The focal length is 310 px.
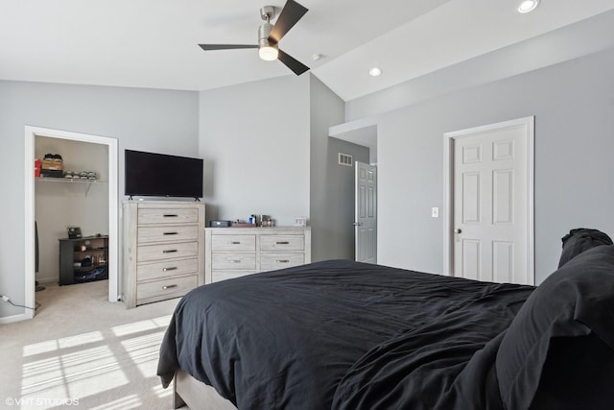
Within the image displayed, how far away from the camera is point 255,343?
117 centimetres

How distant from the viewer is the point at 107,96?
392 centimetres

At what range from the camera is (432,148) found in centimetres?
365

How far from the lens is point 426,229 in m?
3.66

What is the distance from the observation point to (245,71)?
4.12 m

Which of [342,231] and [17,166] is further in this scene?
[342,231]

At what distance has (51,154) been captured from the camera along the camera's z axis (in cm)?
475

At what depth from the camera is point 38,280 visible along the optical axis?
4750mm

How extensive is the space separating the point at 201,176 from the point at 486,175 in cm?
369

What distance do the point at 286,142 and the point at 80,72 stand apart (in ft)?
8.38

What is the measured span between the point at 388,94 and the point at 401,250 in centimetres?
246

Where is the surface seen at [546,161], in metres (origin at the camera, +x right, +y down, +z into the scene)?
(2.22, -0.40, 2.84)

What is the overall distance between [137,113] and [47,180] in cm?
191

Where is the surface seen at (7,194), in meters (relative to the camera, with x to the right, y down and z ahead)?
(-3.16, -0.11, 3.22)

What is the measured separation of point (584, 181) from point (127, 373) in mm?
3983

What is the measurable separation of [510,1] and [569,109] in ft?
4.30

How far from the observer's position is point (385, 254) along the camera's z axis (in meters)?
4.05

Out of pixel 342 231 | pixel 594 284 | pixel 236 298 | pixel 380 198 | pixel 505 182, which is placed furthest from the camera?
pixel 342 231

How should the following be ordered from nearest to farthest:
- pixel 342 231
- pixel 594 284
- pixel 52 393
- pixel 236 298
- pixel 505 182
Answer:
pixel 594 284, pixel 236 298, pixel 52 393, pixel 505 182, pixel 342 231

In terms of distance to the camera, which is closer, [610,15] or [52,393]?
[52,393]

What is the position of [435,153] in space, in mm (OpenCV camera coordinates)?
(1517, -614, 3623)

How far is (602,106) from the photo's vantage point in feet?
8.41
